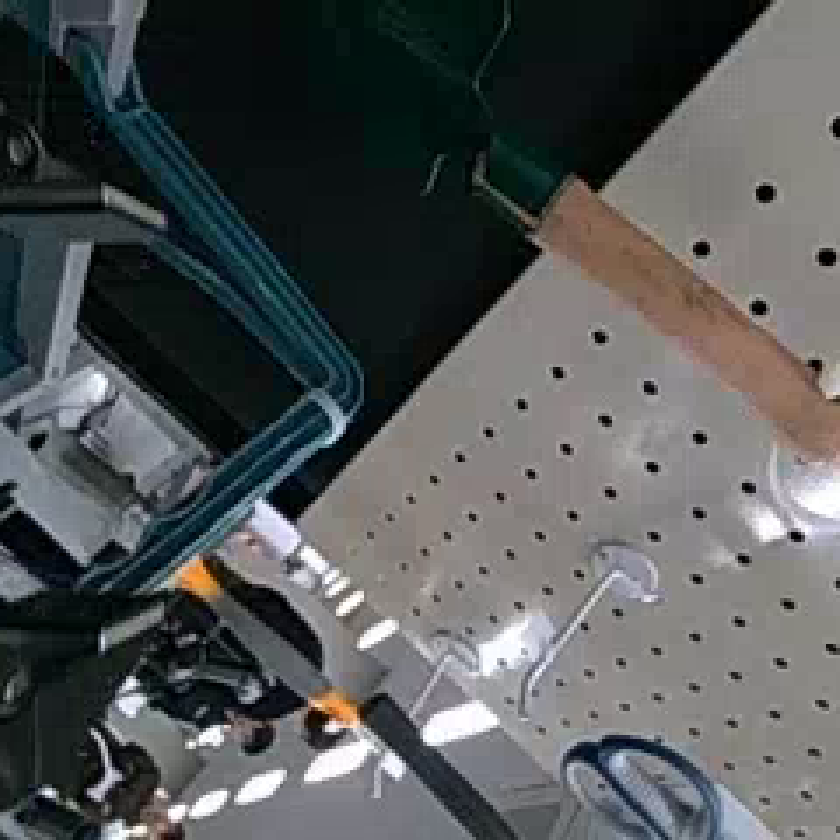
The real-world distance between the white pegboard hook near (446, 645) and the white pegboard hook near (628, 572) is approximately 7 in.
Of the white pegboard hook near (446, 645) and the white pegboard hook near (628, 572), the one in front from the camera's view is the white pegboard hook near (628, 572).
